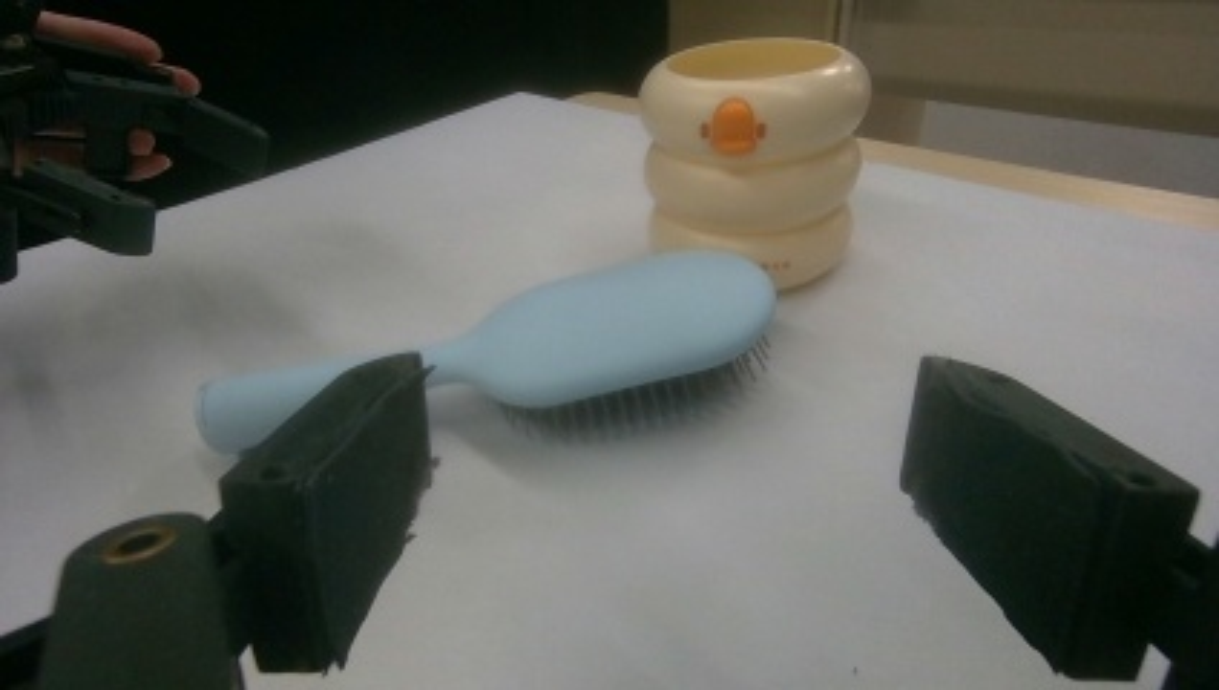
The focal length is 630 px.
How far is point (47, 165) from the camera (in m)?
0.23
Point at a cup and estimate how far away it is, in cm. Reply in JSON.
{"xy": [751, 102], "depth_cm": 24.8}
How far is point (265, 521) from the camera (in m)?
0.06
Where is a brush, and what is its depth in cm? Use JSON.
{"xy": [619, 343], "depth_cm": 22.1}
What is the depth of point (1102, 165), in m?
1.81
